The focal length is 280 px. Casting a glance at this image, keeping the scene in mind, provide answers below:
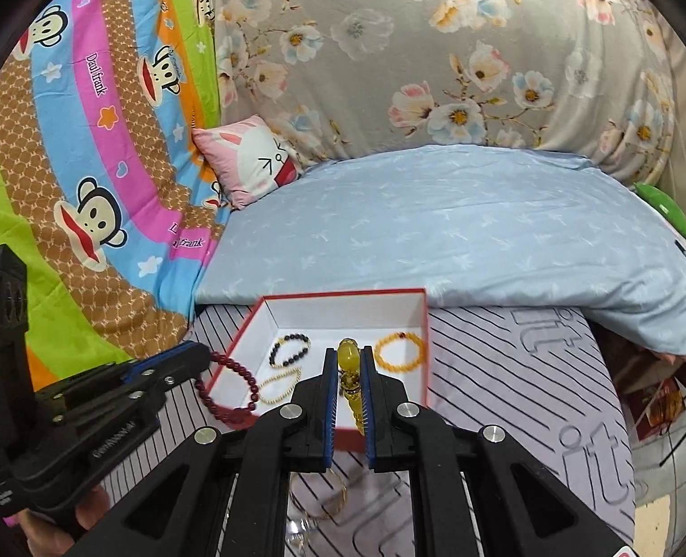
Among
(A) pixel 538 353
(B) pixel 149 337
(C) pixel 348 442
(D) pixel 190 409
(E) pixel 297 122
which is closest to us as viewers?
(C) pixel 348 442

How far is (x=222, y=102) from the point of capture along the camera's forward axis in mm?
861

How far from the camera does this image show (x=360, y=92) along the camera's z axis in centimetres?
86.3

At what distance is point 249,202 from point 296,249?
47.4cm

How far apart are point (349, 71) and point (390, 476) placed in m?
1.11

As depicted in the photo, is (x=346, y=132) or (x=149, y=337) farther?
(x=346, y=132)

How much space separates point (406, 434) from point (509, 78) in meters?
1.11

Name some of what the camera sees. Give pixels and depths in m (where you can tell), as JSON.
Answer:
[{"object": "striped sheet", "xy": [528, 391], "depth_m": 0.236}, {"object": "yellow bead bracelet", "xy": [348, 352]}, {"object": "red bracelet", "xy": [233, 391]}]

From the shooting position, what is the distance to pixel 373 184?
2.631ft

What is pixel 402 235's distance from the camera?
0.51m

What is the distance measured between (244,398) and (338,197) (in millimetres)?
591

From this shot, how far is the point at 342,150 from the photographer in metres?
1.06

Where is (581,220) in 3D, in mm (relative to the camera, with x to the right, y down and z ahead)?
(524, -135, 437)

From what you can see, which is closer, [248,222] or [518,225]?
[518,225]

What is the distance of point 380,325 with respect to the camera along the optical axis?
1.218 ft

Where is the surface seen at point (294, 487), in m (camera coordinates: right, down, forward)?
(-0.049, 0.206, 0.216)

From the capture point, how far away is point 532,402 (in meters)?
0.22

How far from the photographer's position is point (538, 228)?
439mm
